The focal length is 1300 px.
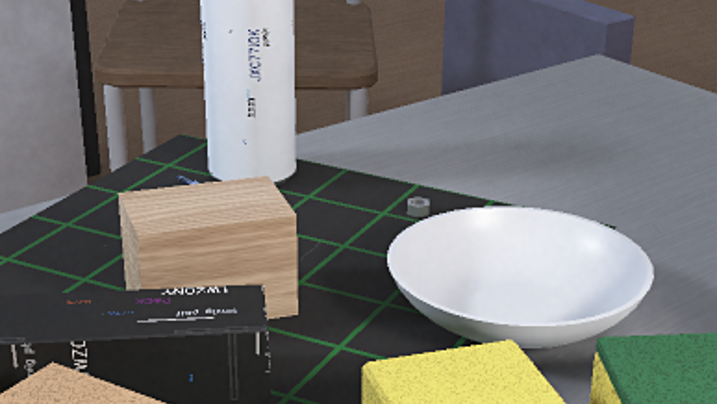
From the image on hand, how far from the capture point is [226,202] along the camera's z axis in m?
0.640

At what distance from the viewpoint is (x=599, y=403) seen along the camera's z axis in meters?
0.549

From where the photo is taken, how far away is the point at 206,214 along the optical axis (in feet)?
2.061

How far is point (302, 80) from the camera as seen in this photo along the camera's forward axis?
6.711ft

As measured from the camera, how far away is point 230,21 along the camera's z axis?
747 mm

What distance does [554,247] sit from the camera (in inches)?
27.10

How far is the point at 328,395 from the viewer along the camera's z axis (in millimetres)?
582

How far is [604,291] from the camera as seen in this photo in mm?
655
